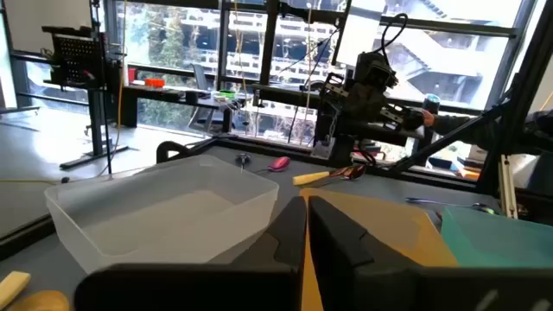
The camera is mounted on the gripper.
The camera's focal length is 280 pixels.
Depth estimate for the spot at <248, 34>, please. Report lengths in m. 3.096 m.
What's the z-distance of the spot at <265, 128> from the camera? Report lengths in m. 3.067 m.
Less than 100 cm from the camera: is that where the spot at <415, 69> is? No.
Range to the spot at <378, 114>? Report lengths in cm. 53.9 cm.
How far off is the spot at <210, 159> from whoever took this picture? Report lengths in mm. 519 mm.
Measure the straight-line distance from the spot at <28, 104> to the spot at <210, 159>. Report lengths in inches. 171.9 in.
